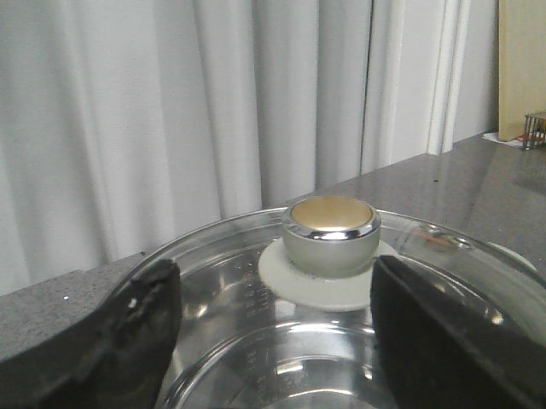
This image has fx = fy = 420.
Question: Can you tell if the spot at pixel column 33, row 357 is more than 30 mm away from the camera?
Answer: Yes.

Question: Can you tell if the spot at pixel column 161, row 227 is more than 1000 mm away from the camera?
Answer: No.

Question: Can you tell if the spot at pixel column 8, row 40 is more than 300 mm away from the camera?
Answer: Yes.

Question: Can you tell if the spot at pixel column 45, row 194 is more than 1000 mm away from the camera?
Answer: No.

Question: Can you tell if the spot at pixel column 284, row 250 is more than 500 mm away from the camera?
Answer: No.

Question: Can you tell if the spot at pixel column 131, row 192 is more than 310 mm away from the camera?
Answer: Yes.

